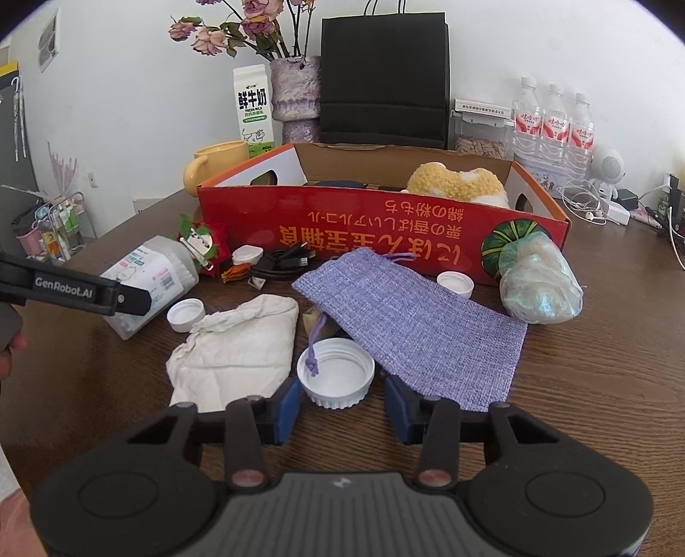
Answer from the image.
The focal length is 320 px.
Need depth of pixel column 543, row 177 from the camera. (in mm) 452 mm
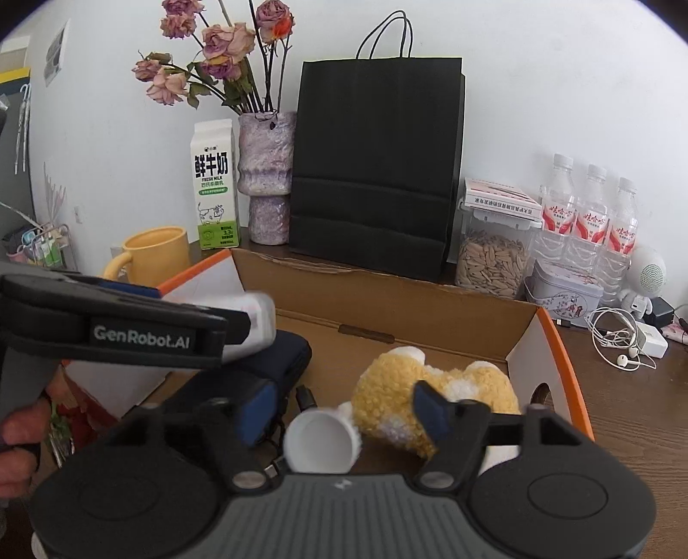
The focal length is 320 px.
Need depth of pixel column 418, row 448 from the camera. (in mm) 163 mm
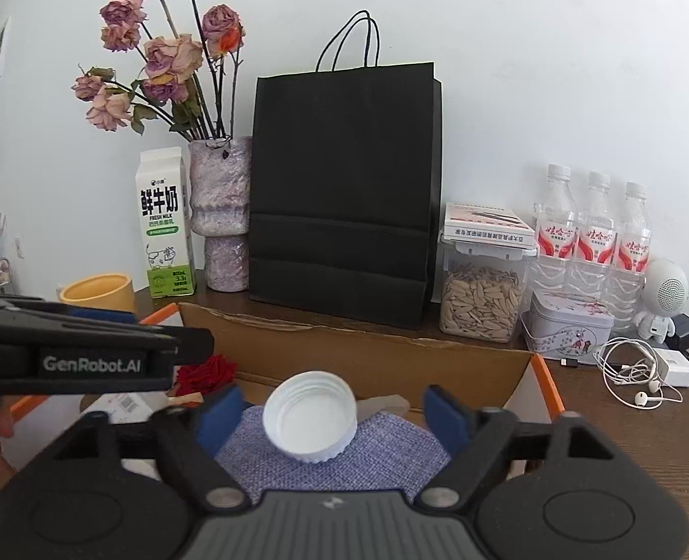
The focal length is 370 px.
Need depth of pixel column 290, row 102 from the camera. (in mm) 440 mm
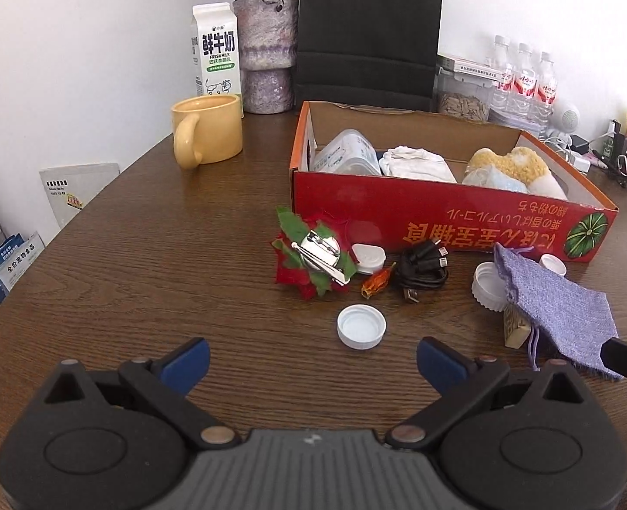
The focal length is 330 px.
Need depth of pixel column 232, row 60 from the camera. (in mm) 492 mm
